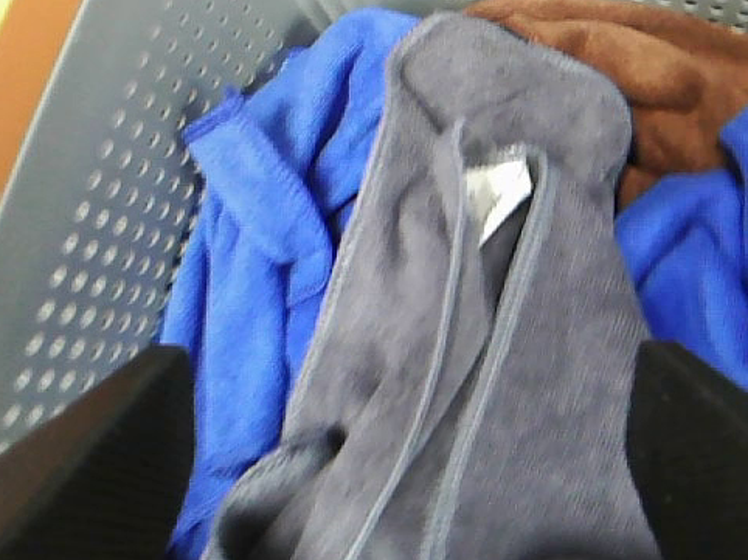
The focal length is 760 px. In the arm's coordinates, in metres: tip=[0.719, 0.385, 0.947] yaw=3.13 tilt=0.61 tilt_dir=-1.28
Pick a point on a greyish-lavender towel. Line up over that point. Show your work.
Greyish-lavender towel: at (475, 371)
Where the gripper would land: (472, 384)
Error right in the image ≈ 0.000 m
Error up in the image ≈ 0.004 m
Image right, in the arm's axes = (cos(yaw), sin(yaw)) = (cos(3.13), sin(3.13)) = (-1.000, 0.012)
Image up, in the arm's axes = (-sin(yaw), cos(yaw)) = (-0.012, -1.000)
Move = error right × image right + error up × image up = 0.000 × (-1.000, 0.012) + 0.004 × (-0.012, -1.000) = (0.000, -0.004) m
New position = tip + move = (0.719, 0.385) + (0.000, -0.004) = (0.719, 0.381) m
Length of the move = √(0.000² + (-0.004)²) = 0.004 m
Lined up already (within 0.02 m)? 0.004 < 0.02, so yes
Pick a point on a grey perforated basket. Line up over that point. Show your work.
Grey perforated basket: at (149, 152)
Where the gripper would land: (472, 384)
Error right in the image ≈ -0.109 m
Error up in the image ≈ 0.074 m
Image right, in the arm's axes = (cos(yaw), sin(yaw)) = (cos(3.13), sin(3.13)) = (-1.000, 0.012)
Image up, in the arm's axes = (-sin(yaw), cos(yaw)) = (-0.012, -1.000)
Move = error right × image right + error up × image up = -0.109 × (-1.000, 0.012) + 0.074 × (-0.012, -1.000) = (0.108, -0.075) m
New position = tip + move = (0.719, 0.385) + (0.108, -0.075) = (0.827, 0.310) m
Length of the move = √(0.108² + (-0.075)²) = 0.131 m
Lined up already (within 0.02 m)? 0.131 ≥ 0.02, so no
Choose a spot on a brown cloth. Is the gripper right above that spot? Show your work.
Brown cloth: at (661, 76)
Where the gripper would land: (472, 384)
Error right in the image ≈ 0.068 m
Error up in the image ≈ 0.119 m
Image right, in the arm's axes = (cos(yaw), sin(yaw)) = (cos(3.13), sin(3.13)) = (-1.000, 0.012)
Image up, in the arm's axes = (-sin(yaw), cos(yaw)) = (-0.012, -1.000)
Move = error right × image right + error up × image up = 0.068 × (-1.000, 0.012) + 0.119 × (-0.012, -1.000) = (-0.069, -0.118) m
New position = tip + move = (0.719, 0.385) + (-0.069, -0.118) = (0.650, 0.267) m
Length of the move = √((-0.069)² + (-0.118)²) = 0.137 m
Lined up (within 0.02 m)? 0.137 ≥ 0.02, so no
